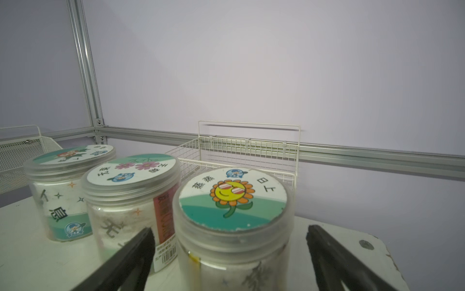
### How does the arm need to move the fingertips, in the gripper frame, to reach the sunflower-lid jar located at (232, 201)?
0.1 cm right / 1.1 cm up / 1.4 cm forward

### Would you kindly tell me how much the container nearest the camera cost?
I'm sorry, but the photo doesn't show what that container cost.

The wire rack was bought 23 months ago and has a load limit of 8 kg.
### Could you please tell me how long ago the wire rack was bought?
The wire rack was bought 23 months ago.

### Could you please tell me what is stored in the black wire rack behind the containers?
The wire rack is actually white.

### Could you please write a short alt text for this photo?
Clear containers with decorated lids stand on a light surface near a white wire rack.

